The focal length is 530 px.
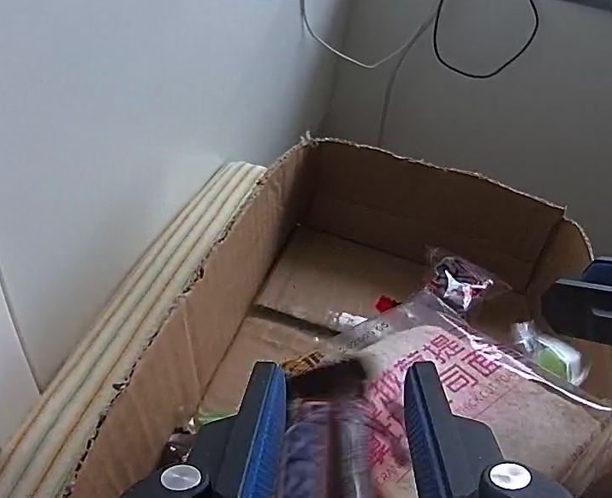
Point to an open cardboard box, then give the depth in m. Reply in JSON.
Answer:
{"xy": [184, 307], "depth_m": 0.186}

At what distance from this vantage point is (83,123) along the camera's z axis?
202 mm

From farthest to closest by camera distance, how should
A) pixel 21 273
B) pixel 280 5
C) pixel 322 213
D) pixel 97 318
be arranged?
pixel 280 5 > pixel 322 213 > pixel 97 318 > pixel 21 273

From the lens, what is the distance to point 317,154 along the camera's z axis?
11.62 inches

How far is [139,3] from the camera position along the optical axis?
0.685ft

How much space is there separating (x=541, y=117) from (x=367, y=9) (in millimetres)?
275

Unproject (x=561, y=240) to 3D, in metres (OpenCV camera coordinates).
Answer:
(0.144, -0.005, 0.272)

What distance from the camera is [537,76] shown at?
61.8 centimetres

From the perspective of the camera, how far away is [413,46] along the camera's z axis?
647 mm

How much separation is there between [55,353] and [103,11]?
15.2cm

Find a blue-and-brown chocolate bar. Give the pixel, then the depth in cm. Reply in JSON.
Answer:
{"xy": [312, 487], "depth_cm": 14.8}

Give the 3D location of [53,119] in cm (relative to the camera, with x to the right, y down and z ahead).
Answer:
(-9.7, -4.9, 18.1)

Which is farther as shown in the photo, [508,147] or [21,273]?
[508,147]

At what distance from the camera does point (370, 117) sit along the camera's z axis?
718mm

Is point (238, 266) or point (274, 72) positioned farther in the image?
point (274, 72)

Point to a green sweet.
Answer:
[556,358]

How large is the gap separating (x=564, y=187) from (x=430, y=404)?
691 millimetres

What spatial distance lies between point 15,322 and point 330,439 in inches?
5.26

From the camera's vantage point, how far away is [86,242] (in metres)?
0.23

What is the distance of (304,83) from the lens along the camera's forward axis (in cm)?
54.7
